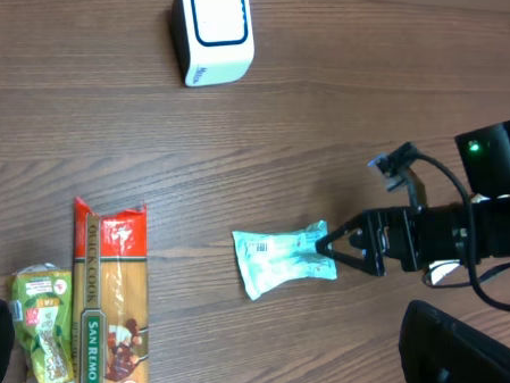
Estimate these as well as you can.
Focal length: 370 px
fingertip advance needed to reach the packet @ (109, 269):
237 mm
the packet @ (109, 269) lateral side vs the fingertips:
left
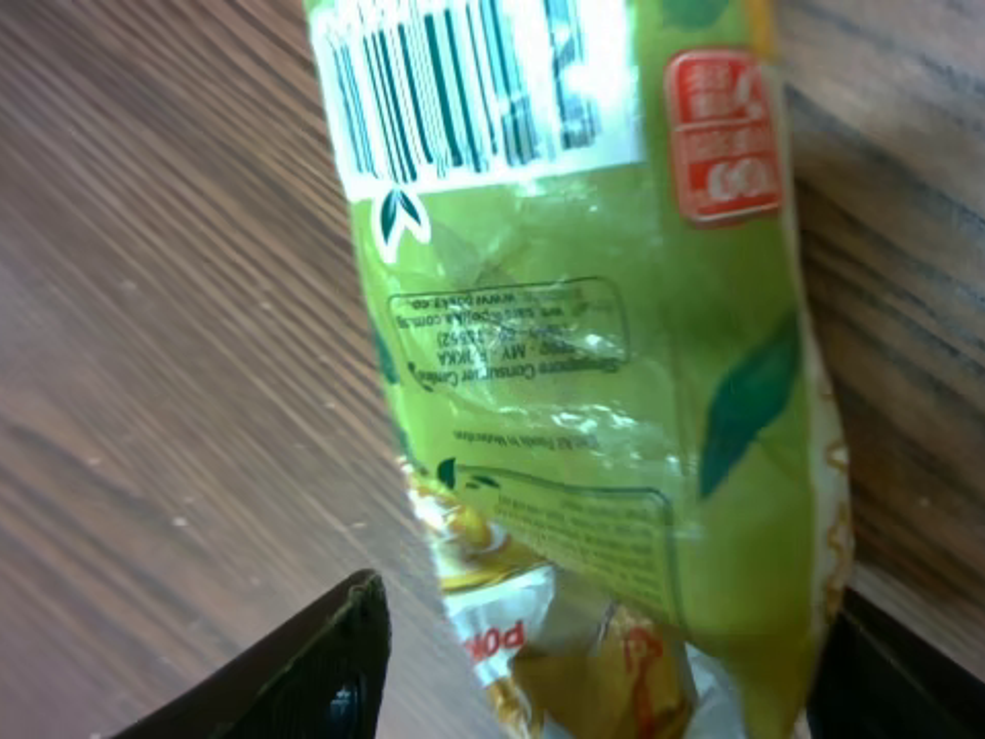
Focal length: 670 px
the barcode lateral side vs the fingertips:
left
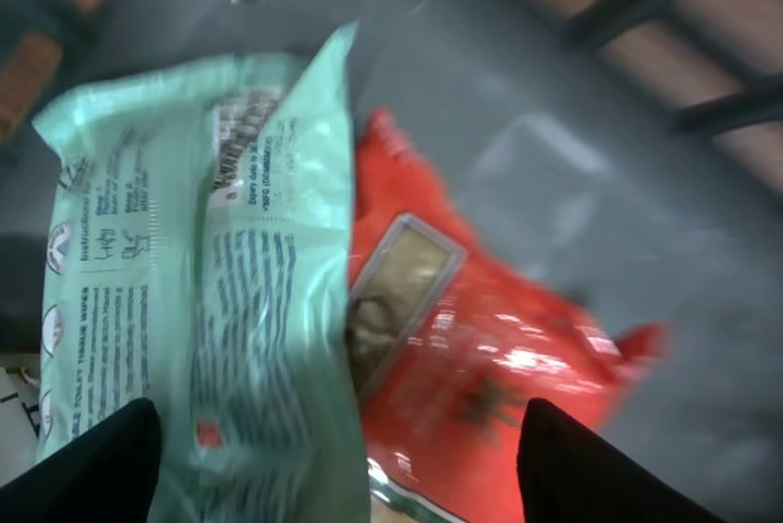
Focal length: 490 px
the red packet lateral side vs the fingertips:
right
